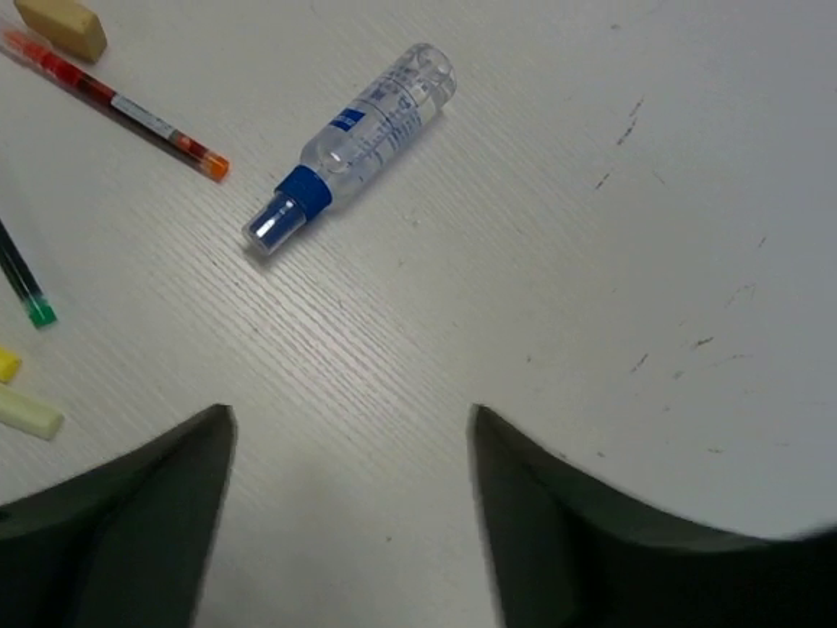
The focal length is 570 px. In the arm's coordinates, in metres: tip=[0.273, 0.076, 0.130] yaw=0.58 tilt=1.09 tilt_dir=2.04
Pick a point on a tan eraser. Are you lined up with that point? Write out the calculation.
Tan eraser: at (64, 22)
Where the gripper would land if lowered straight down: (306, 437)
Offset right in the image: about -0.115 m
Offset up in the image: about 0.177 m
Image right, in the arm's axes = (cos(yaw), sin(yaw)) = (cos(0.58), sin(0.58)) = (0.836, 0.548)
Image up, in the arm's axes = (-sin(yaw), cos(yaw)) = (-0.548, 0.836)
Move = offset right * image right + offset up * image up = -0.115 * (0.836, 0.548) + 0.177 * (-0.548, 0.836) = (-0.193, 0.085) m
Target = tip + move = (0.273, 0.076) + (-0.193, 0.085) = (0.080, 0.161) m
Length of the move = sqrt((-0.193)^2 + 0.085^2) = 0.211 m
Lined up (within 0.02 m)? 0.211 >= 0.02, so no
